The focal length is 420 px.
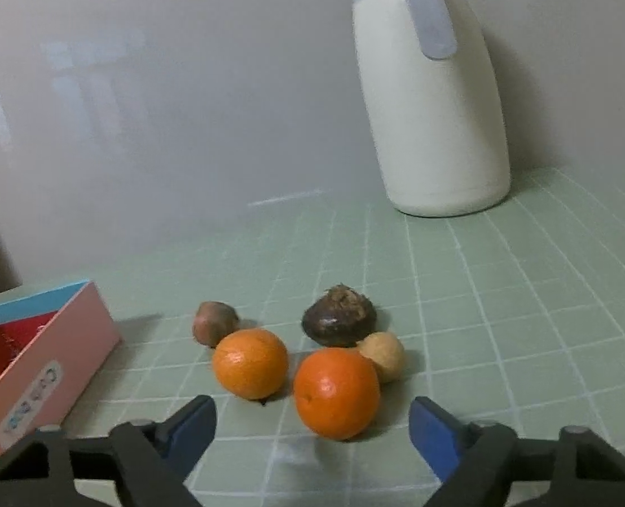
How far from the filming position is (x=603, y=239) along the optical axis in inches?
10.41

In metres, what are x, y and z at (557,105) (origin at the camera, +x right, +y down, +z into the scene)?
(0.283, -0.183, 0.412)

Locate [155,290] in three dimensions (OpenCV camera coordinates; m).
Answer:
(-0.158, 0.035, 0.403)

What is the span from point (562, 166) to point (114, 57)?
582 mm

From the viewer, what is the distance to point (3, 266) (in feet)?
2.19

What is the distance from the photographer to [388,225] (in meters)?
0.39

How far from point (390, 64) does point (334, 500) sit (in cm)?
31.9

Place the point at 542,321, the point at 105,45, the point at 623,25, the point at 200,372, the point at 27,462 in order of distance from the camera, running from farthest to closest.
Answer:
the point at 105,45 → the point at 623,25 → the point at 200,372 → the point at 542,321 → the point at 27,462

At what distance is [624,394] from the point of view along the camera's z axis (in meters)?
0.14

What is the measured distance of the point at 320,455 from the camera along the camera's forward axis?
166 millimetres

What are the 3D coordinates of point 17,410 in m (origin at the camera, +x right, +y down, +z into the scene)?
(-0.180, 0.089, 0.195)

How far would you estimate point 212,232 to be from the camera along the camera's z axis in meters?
0.54

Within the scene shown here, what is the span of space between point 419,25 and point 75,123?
0.50 m

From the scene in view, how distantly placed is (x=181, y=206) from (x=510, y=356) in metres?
0.47

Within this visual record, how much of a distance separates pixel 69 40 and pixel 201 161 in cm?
28.8

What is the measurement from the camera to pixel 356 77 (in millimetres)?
450

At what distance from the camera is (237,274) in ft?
1.25

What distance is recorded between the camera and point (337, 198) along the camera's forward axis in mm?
512

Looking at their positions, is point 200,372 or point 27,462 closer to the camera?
point 27,462

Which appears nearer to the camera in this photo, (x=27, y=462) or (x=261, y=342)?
(x=27, y=462)

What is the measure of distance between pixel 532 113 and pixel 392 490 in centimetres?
44.5

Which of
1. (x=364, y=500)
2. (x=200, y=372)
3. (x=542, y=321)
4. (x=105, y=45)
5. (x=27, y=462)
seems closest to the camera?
(x=27, y=462)

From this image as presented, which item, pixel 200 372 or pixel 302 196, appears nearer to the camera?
pixel 200 372
